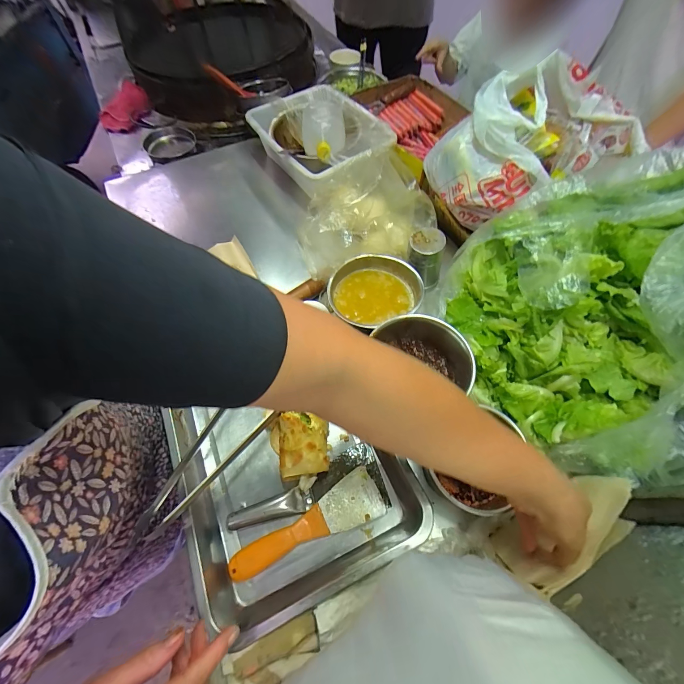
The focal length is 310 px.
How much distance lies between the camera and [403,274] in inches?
21.39

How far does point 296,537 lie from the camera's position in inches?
16.15

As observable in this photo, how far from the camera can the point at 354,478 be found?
1.469ft

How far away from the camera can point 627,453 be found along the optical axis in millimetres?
375

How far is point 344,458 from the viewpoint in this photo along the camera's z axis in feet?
1.521

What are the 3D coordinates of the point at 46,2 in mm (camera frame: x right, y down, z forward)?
(-797, -918, 845)

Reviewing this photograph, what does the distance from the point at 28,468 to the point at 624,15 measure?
3.716 ft

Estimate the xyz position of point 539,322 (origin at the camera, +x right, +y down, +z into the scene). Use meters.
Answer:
(0.274, -0.027, 0.435)

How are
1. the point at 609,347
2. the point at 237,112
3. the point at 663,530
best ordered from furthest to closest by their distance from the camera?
the point at 237,112
the point at 609,347
the point at 663,530

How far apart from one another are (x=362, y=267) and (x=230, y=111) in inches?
21.82

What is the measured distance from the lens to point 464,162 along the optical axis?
50.9cm

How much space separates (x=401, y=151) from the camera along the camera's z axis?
2.165ft

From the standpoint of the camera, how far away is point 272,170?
29.05 inches

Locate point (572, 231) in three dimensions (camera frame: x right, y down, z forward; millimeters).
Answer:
(316, -152, 429)

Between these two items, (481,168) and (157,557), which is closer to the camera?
(481,168)

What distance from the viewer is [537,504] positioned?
0.273 m

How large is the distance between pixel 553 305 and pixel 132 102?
3.352ft

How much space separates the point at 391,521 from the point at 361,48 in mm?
1082

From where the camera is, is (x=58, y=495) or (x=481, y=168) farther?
(x=481, y=168)

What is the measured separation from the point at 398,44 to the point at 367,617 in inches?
51.19

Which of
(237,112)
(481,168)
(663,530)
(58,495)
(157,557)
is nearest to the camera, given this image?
(58,495)

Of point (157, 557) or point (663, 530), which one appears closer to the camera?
point (663, 530)

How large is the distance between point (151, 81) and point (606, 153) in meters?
0.910
